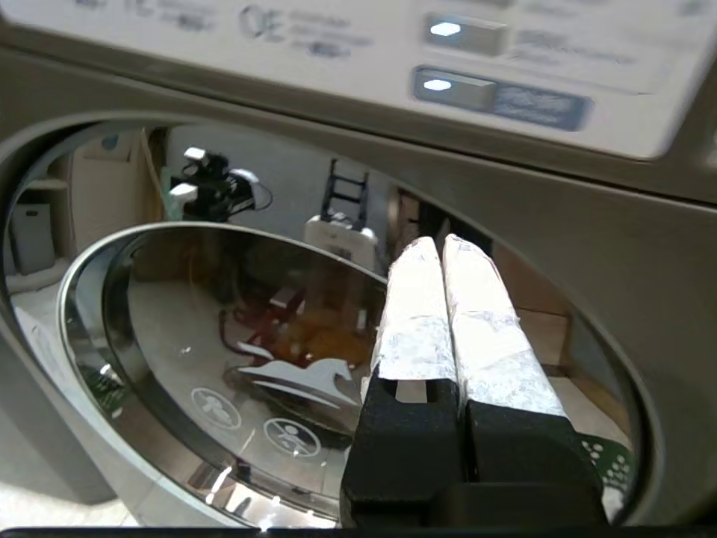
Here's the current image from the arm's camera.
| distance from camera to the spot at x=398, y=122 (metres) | 0.20 |
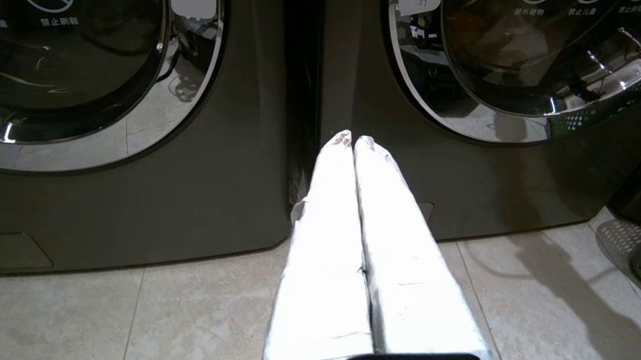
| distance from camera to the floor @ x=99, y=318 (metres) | 0.78 |
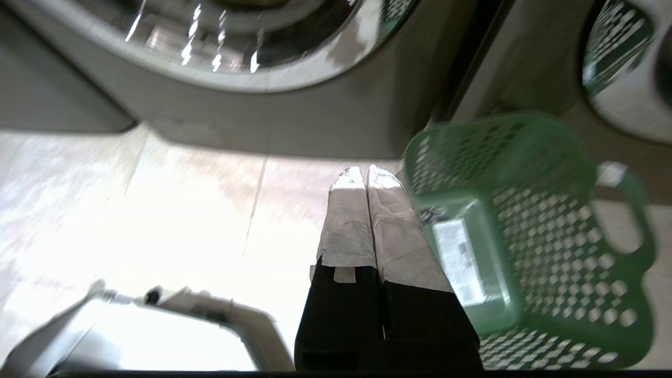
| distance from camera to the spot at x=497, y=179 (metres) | 0.71 |
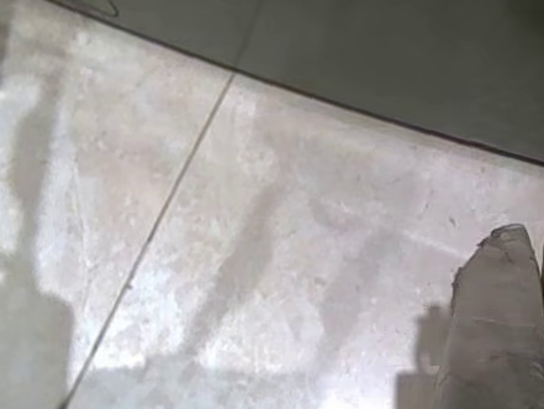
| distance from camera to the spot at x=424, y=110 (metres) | 0.63 |
